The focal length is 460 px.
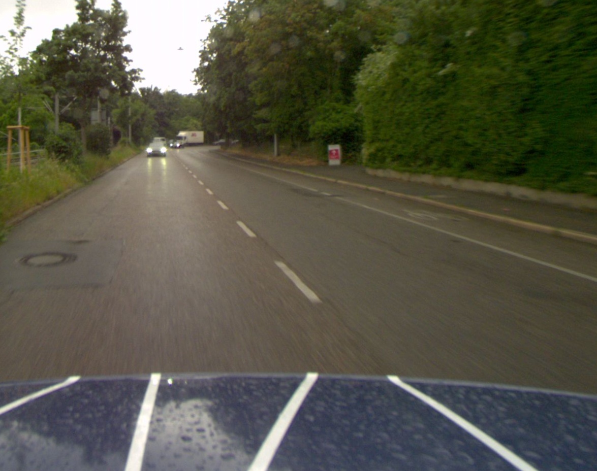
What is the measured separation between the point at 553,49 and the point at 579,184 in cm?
284

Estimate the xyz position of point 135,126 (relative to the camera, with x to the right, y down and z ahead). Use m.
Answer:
(-21.14, -13.80, 56.71)

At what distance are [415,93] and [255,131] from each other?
26.3 m

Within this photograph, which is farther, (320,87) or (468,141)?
(320,87)

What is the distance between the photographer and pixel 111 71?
19502mm

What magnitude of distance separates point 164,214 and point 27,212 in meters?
3.04

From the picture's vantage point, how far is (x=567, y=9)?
1090 centimetres

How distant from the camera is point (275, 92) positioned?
3296cm

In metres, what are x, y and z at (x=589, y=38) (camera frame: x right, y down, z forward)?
(5.37, -3.91, 10.51)

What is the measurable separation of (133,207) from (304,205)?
432 cm

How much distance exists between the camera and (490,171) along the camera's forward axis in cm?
1342

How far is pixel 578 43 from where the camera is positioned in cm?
1075

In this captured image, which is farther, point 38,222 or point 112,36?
point 112,36

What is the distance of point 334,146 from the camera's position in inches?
1034

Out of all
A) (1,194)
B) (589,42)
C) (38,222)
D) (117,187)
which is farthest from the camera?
(117,187)

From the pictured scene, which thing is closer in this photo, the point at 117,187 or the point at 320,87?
the point at 117,187

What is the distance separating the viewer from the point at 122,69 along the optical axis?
20.9m

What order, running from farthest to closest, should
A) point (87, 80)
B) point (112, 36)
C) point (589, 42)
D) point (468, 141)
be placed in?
point (112, 36) → point (87, 80) → point (468, 141) → point (589, 42)

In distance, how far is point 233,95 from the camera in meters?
38.0

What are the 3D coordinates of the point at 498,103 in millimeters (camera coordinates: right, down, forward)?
(4593, -3304, 12861)

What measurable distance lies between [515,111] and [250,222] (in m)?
6.87

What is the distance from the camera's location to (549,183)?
11.8 metres

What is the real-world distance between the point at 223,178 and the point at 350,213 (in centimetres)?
915
